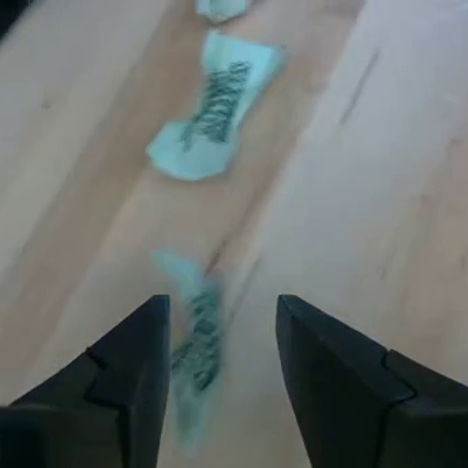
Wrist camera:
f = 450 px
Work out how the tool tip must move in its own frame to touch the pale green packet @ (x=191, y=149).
1.0 centimetres to the left, 3.3 centimetres up, 5.2 centimetres forward
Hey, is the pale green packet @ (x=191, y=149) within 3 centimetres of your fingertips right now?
no
